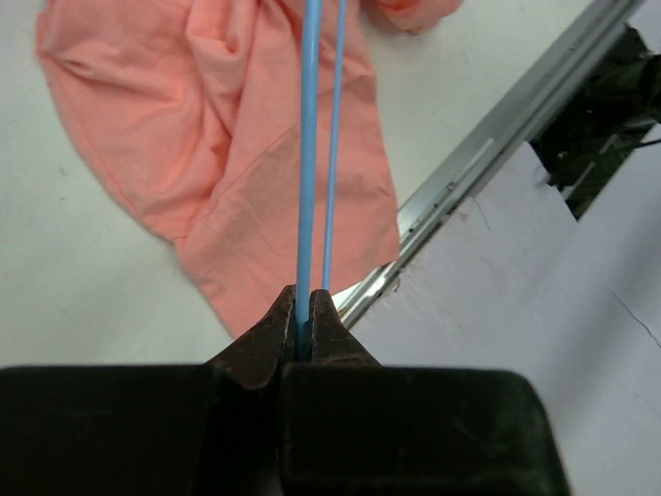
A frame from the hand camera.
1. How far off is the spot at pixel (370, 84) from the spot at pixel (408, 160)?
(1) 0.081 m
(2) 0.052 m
(1) 0.081 m
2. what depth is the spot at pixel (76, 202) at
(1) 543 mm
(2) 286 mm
(2) 286 mm
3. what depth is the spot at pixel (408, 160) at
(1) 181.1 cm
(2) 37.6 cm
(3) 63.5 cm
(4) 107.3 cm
(2) 37.6 cm
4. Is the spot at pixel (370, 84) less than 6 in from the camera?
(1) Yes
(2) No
(2) No
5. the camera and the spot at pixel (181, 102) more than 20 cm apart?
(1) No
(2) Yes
(2) Yes
